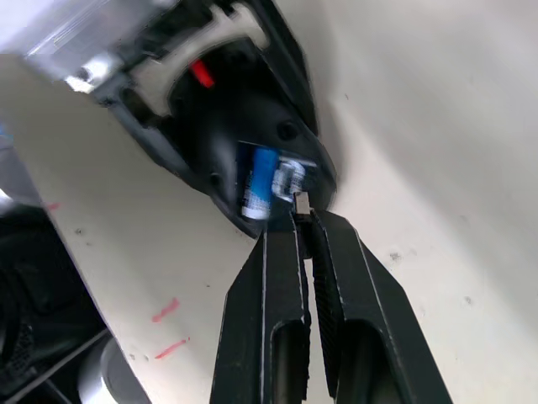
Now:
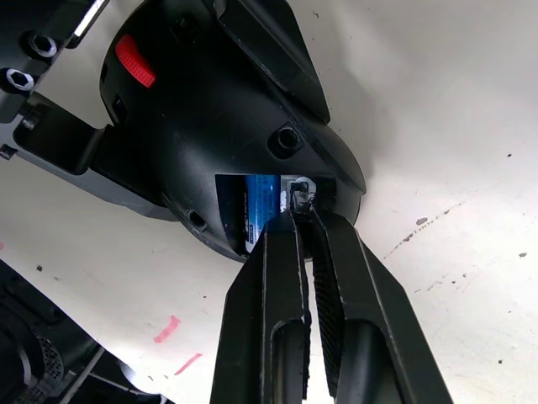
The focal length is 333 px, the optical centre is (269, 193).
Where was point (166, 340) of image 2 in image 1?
[162, 320]
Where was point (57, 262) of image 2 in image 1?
[96, 230]
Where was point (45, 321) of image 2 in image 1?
[34, 308]
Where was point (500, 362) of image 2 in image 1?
out of view
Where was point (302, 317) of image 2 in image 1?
on the gripper
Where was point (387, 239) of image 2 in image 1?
hidden
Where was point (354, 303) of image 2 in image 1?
on the gripper
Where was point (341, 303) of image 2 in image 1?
on the gripper
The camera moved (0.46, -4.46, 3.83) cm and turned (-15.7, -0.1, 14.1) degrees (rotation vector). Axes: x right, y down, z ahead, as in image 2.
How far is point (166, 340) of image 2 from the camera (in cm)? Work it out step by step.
In image 1: (162, 320)
Lens distortion: small
With the camera's turn undone = (162, 320) rotated by (15.7, 0.1, -14.1) degrees = (191, 244)
Shift in y = 244 - 340 = -96 px
Pixels from centre = 244 - 193 = 51 px
Depth = (focal length × move down - pixels from centre × move ahead) / shift = (333 × (-4.46) - 51 × 3.83) / (-96) = (-1485.18 - 195.33) / (-96) = -1680.51 / (-96) = 17.5 cm
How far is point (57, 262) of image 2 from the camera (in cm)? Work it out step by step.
In image 1: (96, 230)
Lens distortion: small
With the camera's turn undone = (96, 230) rotated by (15.7, 0.1, -14.1) degrees = (101, 180)
Shift in y = 180 - 262 = -82 px
Pixels from centre = 180 - 193 = -13 px
Depth = (focal length × move down - pixels from centre × move ahead) / shift = (333 × (-4.46) - (-13) × 3.83) / (-82) = (-1485.18 - (-49.79)) / (-82) = -1435.39 / (-82) = 17.5 cm
